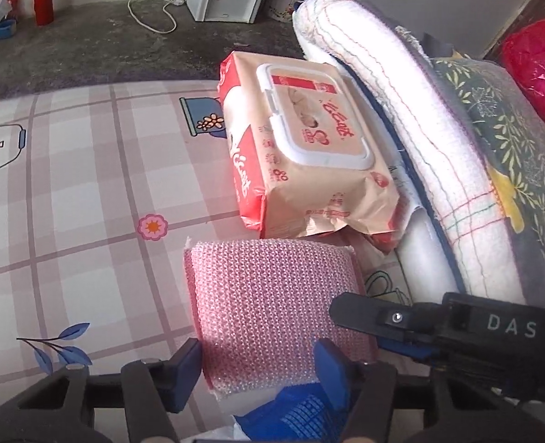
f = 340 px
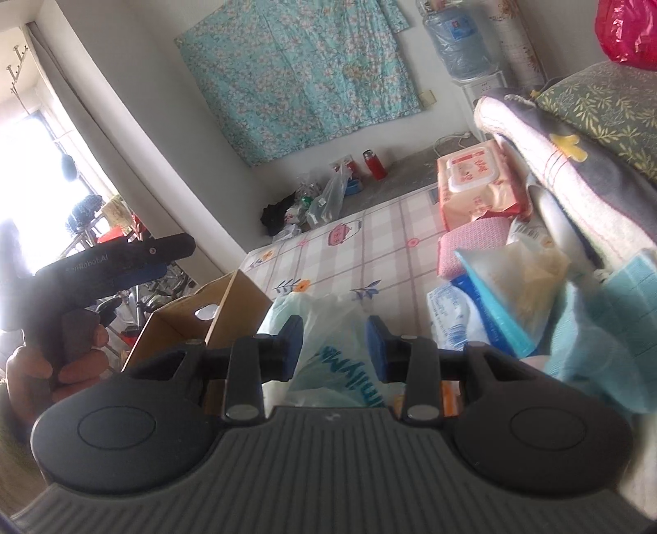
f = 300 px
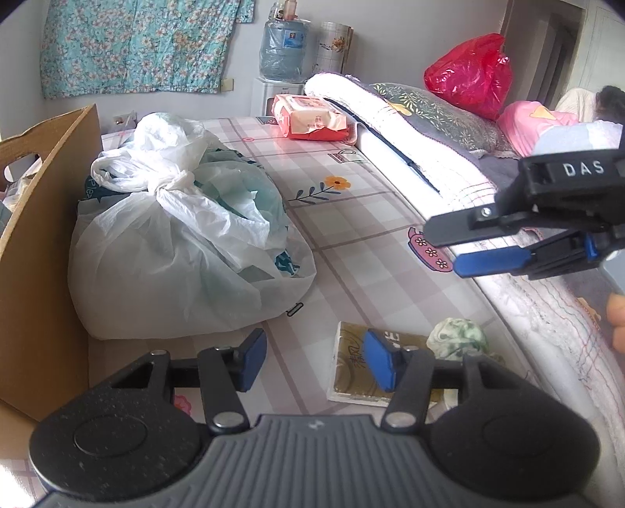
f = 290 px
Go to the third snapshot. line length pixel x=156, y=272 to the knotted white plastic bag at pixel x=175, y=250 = 2.1 cm
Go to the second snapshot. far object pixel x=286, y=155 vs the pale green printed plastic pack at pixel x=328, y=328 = pixel x=286, y=155
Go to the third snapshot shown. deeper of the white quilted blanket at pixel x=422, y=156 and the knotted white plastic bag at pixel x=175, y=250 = the white quilted blanket
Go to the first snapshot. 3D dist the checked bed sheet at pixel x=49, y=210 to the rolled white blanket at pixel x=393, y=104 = 30.0 cm
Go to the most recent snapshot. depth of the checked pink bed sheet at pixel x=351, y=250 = 30.0 cm
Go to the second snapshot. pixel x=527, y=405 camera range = 5.1 cm
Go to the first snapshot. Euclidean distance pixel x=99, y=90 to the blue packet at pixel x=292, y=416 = 31.9 cm
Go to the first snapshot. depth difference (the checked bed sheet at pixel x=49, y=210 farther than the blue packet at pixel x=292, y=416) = 5.3 cm
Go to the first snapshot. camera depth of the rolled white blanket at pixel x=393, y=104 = 29.2 cm
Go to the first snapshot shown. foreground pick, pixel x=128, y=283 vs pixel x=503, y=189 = pixel x=128, y=283
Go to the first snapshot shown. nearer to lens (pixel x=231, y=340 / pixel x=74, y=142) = pixel x=231, y=340
